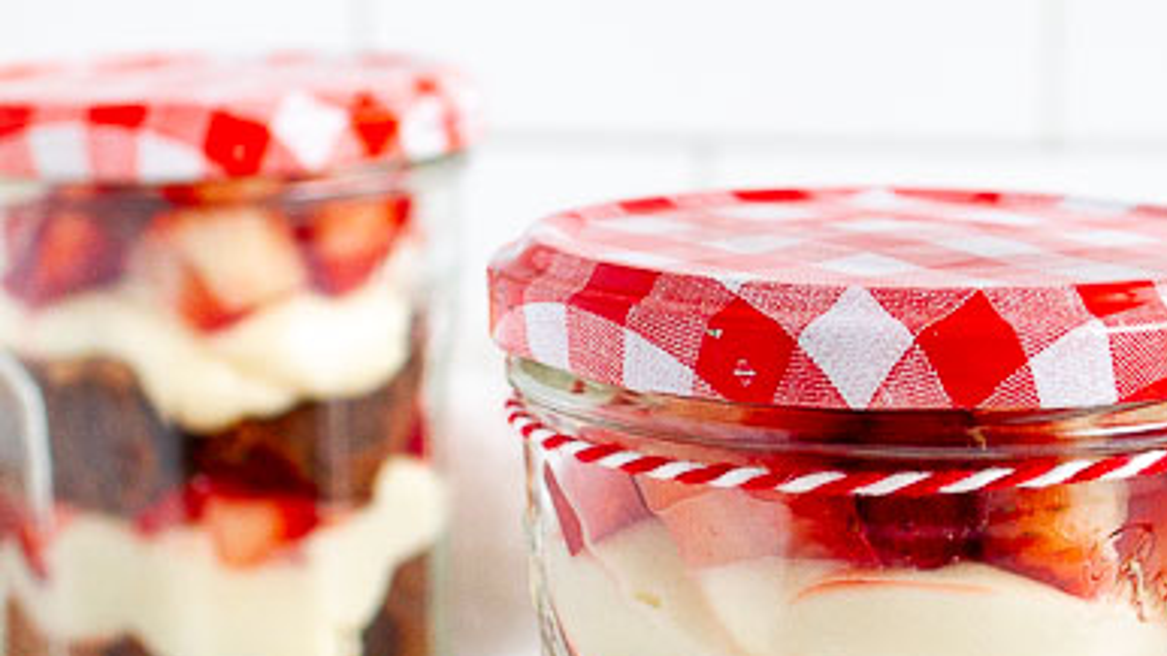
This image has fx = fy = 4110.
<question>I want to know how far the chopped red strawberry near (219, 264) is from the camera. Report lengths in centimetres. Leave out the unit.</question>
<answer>56.3</answer>
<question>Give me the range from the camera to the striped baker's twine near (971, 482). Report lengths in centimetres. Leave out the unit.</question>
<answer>41.4</answer>
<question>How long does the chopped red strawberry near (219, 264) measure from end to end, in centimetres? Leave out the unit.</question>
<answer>2.3</answer>
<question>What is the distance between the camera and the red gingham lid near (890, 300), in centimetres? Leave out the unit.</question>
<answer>41.0</answer>
